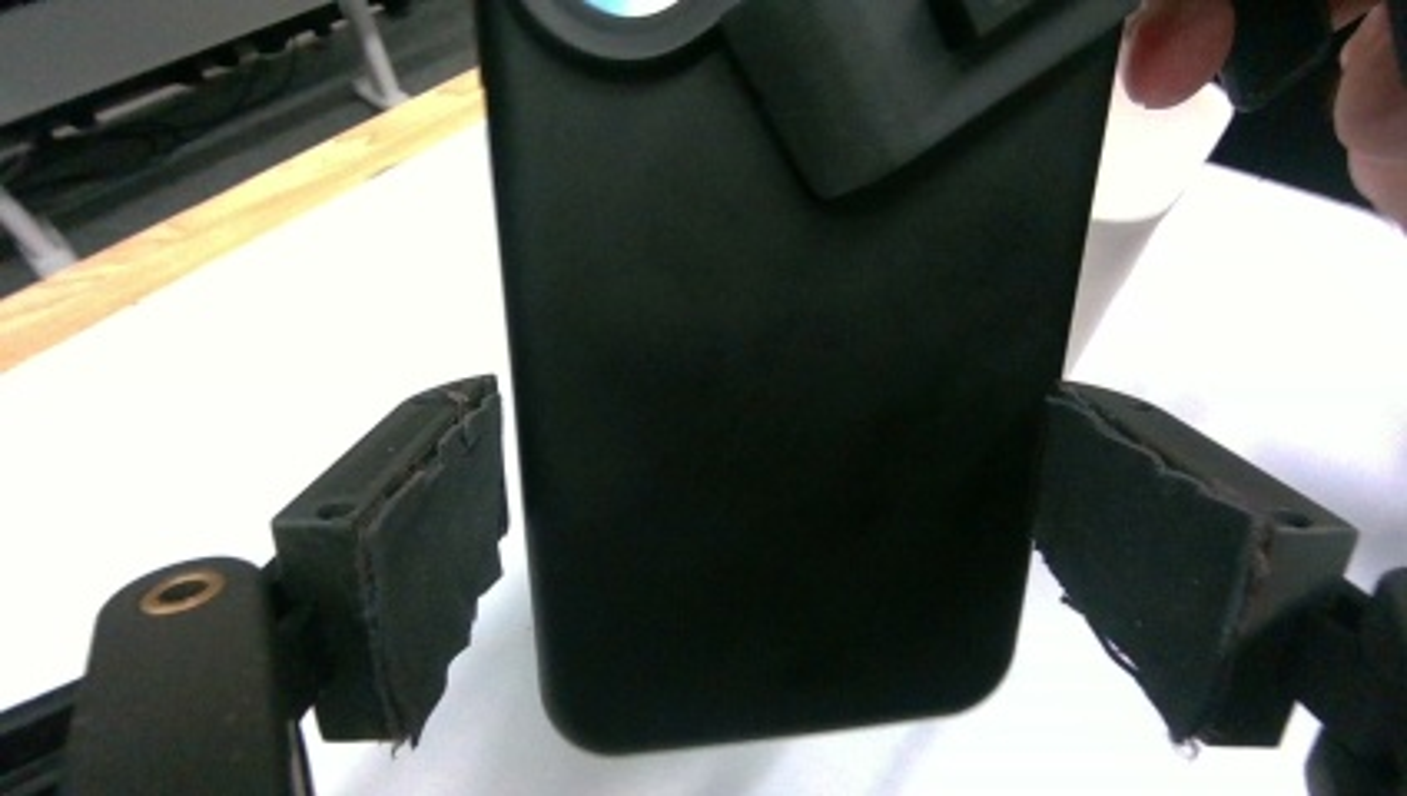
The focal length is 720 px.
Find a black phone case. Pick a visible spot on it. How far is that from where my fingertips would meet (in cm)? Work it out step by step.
Where the fingertips would meet: pixel (765, 446), depth ≈ 11.4 cm
Black phone case: pixel (794, 240), depth ≈ 8.7 cm
Forward = object depth - fingertip depth = 8.7 - 11.4 = -2.7 cm
Right of the fingertips ≈ 0.1 cm
Down from the fingertips ≈ -2.7 cm
Distance = √(forward² + right² + down²) = √((-2.7)² + 0.1² + (-2.7)²) = 3.8 cm
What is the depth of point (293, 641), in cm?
6.5
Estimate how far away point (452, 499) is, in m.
0.086
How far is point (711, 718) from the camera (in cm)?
11.0
